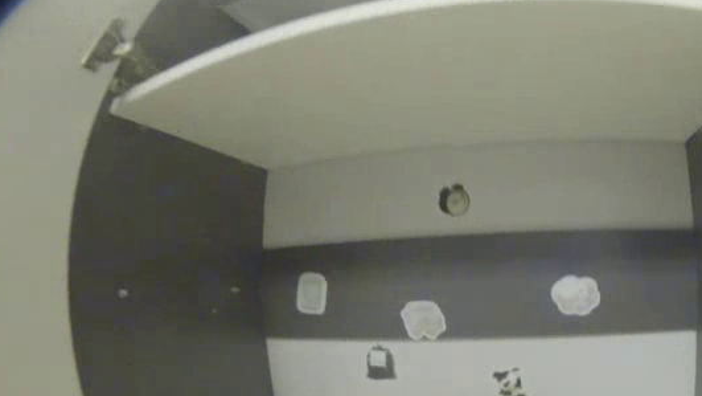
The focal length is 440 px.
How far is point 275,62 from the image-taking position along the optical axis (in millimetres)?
290

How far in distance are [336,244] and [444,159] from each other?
162 mm

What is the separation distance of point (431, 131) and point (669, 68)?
0.772 feet

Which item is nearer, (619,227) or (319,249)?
(619,227)

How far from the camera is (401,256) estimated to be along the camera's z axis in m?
0.455

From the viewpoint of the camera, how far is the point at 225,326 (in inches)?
17.50

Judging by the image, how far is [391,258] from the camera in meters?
0.459

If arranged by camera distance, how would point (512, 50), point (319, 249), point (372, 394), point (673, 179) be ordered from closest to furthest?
point (512, 50)
point (673, 179)
point (372, 394)
point (319, 249)

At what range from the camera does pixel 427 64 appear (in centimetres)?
28.8

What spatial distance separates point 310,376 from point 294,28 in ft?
1.351

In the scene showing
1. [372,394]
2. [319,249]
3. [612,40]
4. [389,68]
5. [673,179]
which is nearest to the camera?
[612,40]

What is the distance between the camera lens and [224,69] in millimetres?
294

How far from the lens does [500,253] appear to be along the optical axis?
410mm

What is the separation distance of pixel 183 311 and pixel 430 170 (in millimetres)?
309

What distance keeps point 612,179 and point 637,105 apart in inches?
4.70

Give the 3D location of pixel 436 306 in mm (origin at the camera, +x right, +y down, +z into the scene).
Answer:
(89, 129, 424)

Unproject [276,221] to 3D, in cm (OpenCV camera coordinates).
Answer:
(-9.4, 2.9, 53.0)

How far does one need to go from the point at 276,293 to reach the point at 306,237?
0.272 ft

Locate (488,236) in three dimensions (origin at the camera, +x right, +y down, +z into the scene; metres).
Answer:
(0.143, 0.045, 0.421)

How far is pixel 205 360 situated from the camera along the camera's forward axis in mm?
401

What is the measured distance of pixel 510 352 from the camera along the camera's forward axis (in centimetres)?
37.8

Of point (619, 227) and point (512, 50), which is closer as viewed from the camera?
point (512, 50)
